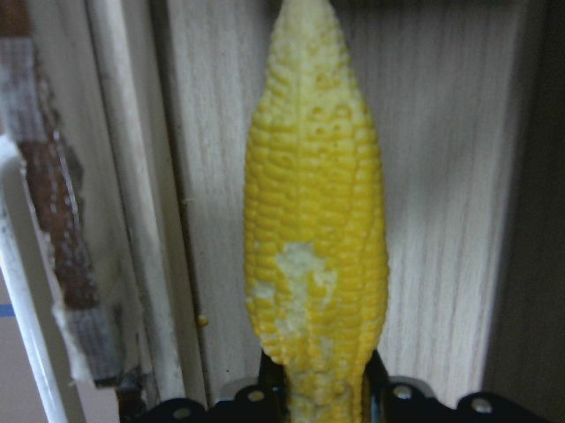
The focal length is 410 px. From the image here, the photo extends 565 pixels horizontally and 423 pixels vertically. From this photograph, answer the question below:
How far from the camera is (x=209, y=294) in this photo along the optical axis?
18.0cm

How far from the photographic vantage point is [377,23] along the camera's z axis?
151mm

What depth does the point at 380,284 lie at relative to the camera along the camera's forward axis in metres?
0.121

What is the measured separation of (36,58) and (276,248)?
7.0cm

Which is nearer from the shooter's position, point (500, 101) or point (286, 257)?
point (286, 257)

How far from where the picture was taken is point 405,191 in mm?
173

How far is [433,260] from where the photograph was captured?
0.606 ft

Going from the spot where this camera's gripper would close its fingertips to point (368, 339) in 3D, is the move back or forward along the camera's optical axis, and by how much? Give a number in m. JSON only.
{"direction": "back", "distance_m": 0.038}

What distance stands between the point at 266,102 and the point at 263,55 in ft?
0.164

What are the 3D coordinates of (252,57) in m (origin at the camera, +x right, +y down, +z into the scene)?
(-0.012, -0.058, 0.151)

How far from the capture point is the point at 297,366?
12.0cm

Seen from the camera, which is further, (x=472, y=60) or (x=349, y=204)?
(x=472, y=60)

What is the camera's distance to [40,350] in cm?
14.3

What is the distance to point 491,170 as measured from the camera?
0.174 meters

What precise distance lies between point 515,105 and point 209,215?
0.133 m

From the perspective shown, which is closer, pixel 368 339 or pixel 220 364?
pixel 368 339

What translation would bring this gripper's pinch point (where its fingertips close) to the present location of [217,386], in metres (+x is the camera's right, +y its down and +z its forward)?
(-0.044, 0.025, 0.035)

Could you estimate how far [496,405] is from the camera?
0.103m

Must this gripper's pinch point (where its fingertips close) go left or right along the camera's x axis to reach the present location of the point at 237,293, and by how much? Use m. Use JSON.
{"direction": "left", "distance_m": 0.033}

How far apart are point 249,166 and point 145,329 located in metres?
0.066

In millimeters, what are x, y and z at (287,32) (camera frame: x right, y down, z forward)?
(1, -48, 108)

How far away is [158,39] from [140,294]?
0.089 m

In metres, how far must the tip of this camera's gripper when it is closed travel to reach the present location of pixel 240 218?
0.064

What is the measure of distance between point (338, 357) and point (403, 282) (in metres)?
0.079

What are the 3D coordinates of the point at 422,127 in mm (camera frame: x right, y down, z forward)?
(55, -35, 165)

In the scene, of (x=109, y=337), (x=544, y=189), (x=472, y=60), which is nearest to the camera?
(x=109, y=337)

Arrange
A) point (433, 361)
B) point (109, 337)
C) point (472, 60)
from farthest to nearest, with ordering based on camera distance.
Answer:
point (433, 361) → point (472, 60) → point (109, 337)
